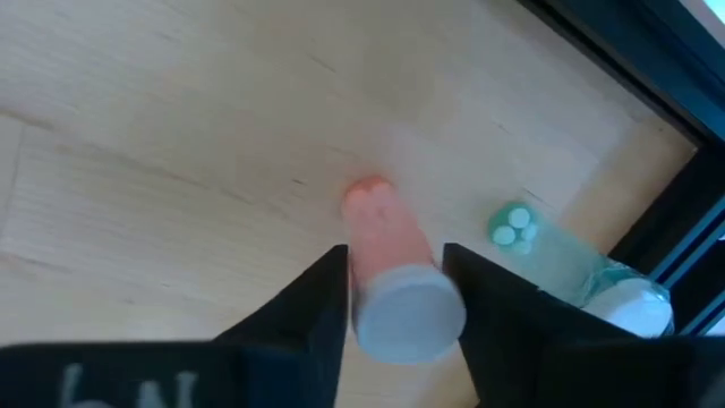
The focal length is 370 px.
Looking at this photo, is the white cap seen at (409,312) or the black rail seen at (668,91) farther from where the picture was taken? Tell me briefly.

The black rail is the farther one.

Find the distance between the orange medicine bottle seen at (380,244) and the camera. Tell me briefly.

About 99 mm from the camera.

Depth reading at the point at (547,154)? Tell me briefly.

It's roughly 148 mm from the lens.

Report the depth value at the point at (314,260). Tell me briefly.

I'd say 146 mm.

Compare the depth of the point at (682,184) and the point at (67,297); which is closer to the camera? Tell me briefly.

The point at (67,297) is closer.

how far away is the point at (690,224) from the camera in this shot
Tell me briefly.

158 mm.

